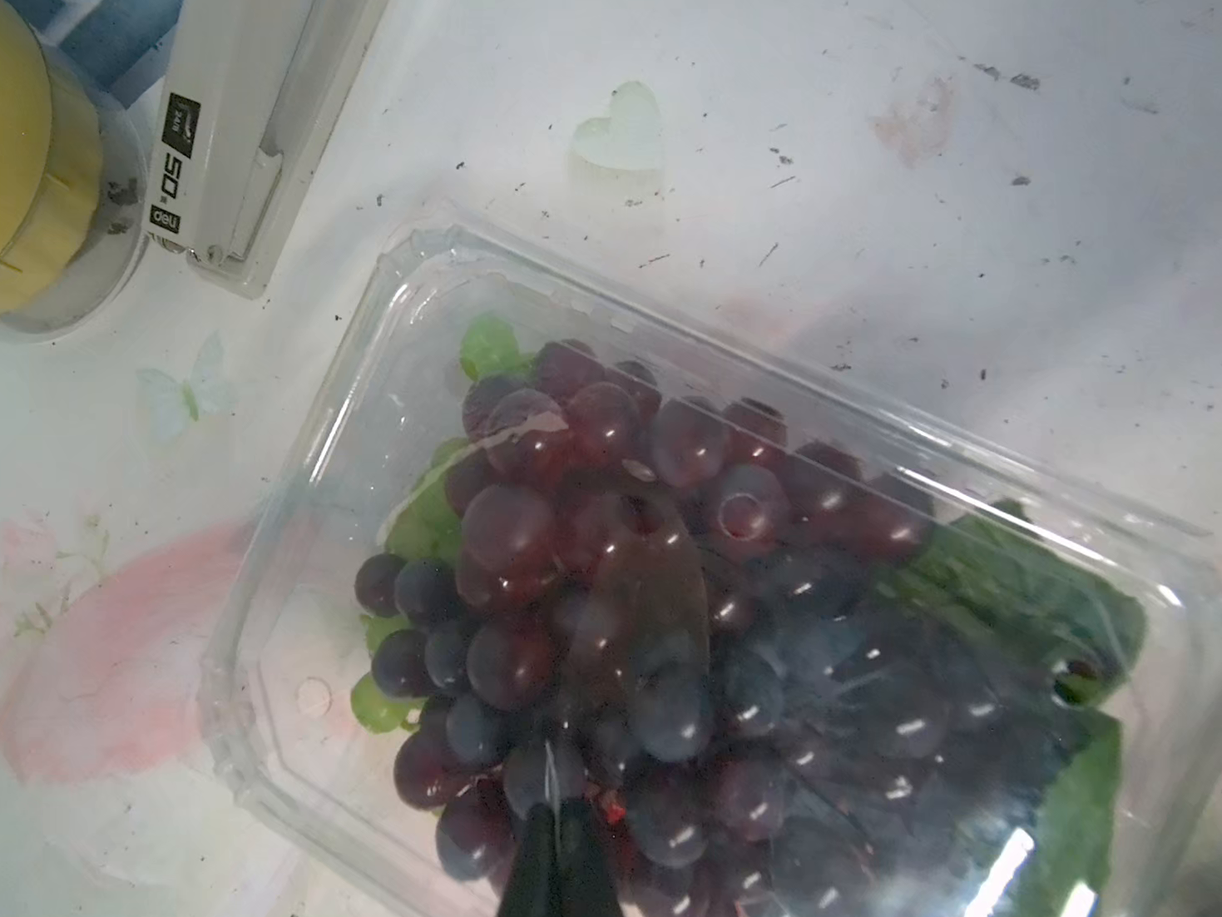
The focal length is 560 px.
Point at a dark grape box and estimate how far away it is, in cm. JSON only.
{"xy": [871, 668], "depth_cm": 11.4}
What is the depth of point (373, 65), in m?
0.221
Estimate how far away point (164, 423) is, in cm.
22.5
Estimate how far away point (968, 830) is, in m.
0.106
